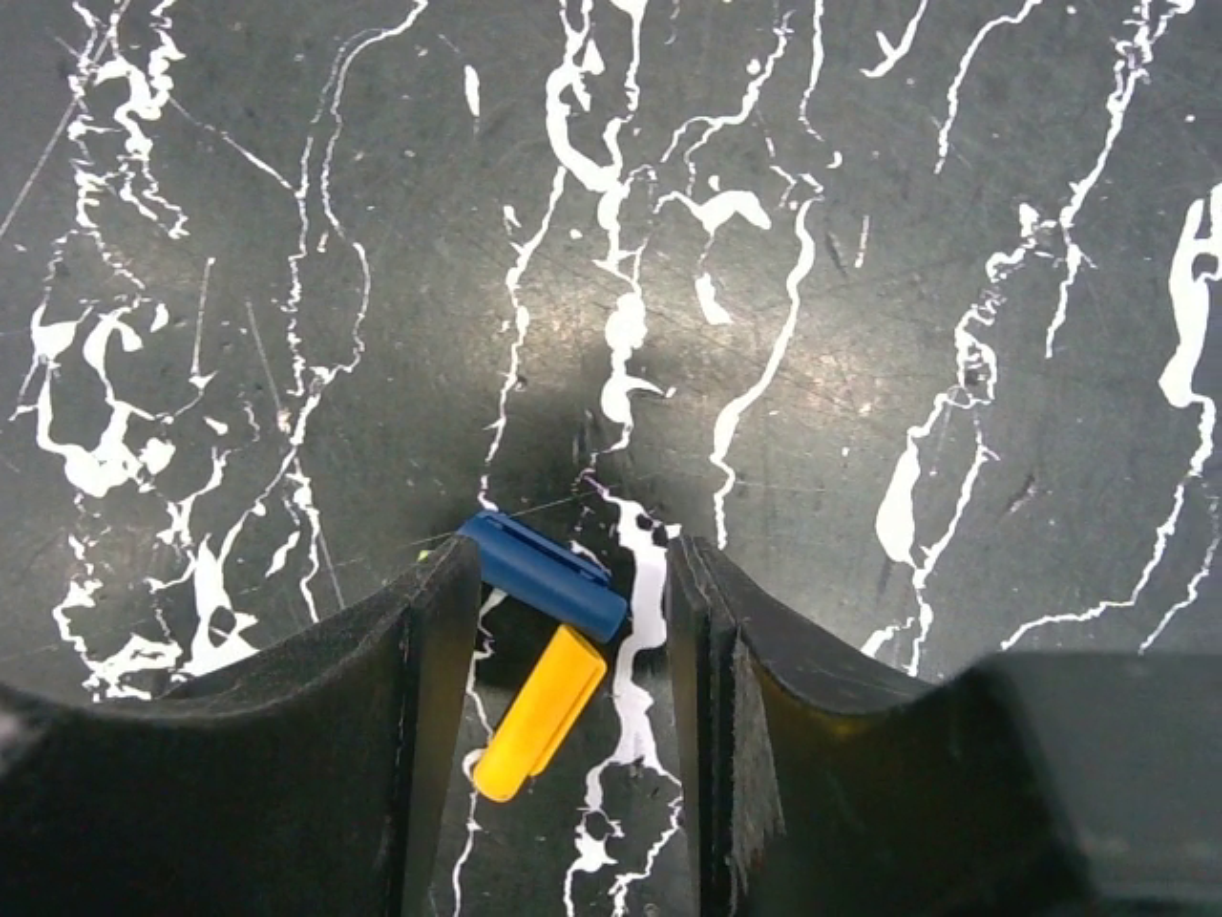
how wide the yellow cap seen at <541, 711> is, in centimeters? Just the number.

1.5

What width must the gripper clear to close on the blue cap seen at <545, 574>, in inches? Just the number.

0.6

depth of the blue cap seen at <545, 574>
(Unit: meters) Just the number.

0.165

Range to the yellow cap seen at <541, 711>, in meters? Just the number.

0.167

